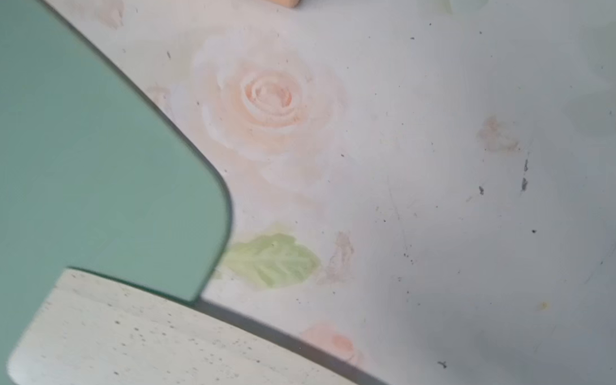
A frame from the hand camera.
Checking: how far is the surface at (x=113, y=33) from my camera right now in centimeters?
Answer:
25.2 cm
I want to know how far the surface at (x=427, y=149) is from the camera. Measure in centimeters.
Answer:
25.4 cm
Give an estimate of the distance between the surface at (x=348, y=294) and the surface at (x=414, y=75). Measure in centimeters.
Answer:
14.9 cm
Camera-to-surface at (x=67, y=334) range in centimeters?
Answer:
20.9 cm
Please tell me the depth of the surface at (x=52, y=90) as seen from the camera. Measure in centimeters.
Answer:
24.0 cm
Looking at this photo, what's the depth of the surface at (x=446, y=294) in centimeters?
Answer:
23.2 cm
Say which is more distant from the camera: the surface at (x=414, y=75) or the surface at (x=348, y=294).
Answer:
the surface at (x=414, y=75)
